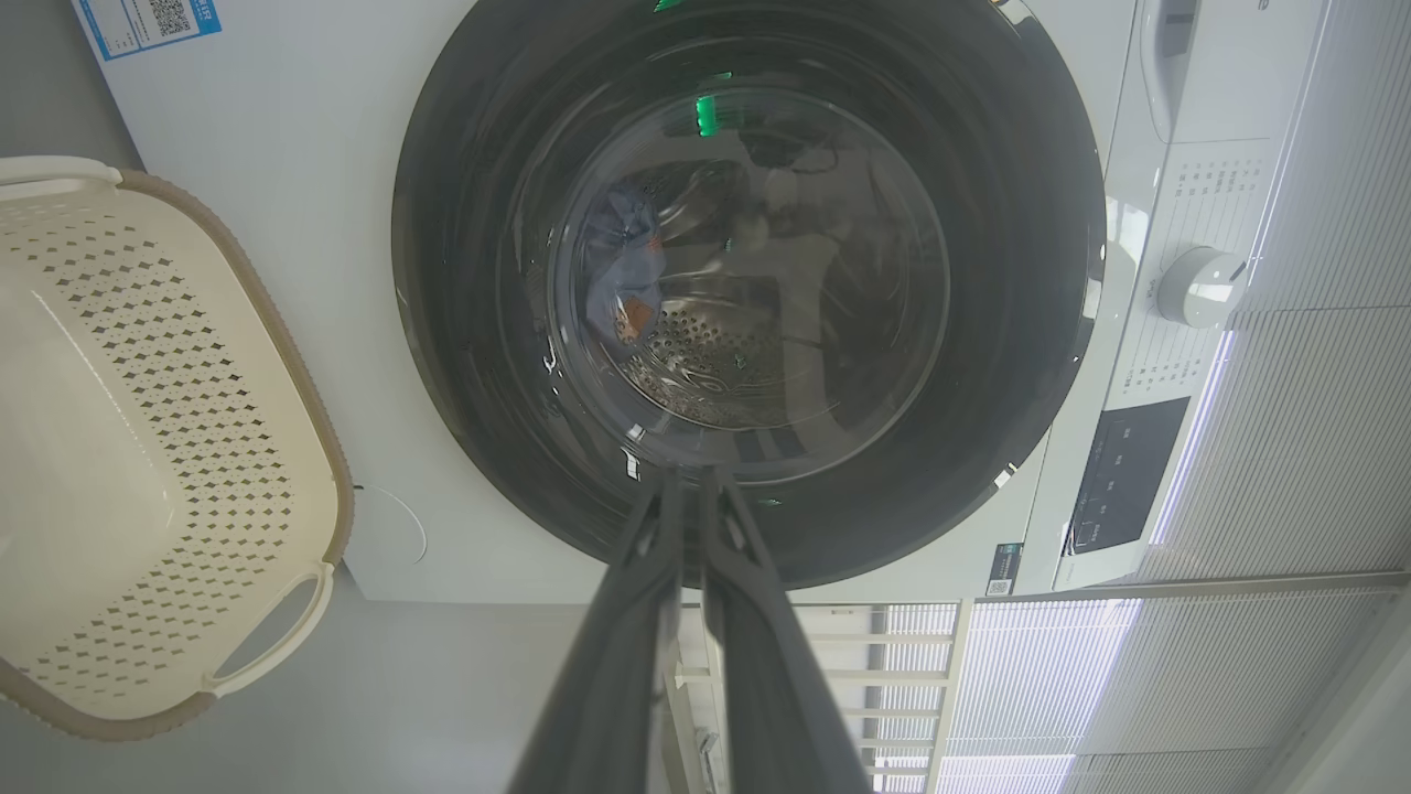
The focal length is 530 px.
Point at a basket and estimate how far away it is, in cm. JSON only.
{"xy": [143, 442], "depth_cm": 36.7}
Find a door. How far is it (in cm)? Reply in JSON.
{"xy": [463, 277], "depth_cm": 34.6}
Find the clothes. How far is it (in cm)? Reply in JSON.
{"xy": [623, 277], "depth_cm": 42.8}
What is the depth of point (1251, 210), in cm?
32.4
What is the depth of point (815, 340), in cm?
42.3
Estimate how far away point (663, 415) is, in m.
0.46
